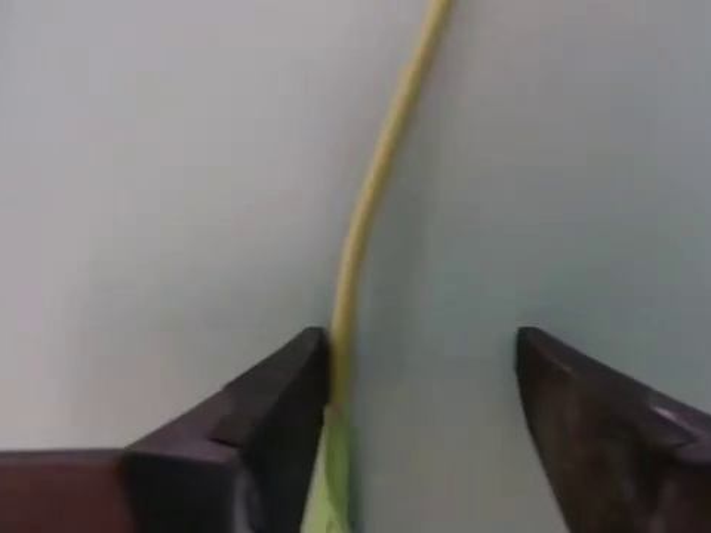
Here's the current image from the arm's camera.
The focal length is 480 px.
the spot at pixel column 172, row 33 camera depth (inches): 3.7
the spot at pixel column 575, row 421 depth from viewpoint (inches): 3.1
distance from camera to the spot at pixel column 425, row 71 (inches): 3.6
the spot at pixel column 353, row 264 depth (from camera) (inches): 3.9
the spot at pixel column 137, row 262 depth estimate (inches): 4.0
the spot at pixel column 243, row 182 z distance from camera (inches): 3.9
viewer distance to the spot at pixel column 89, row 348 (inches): 4.1
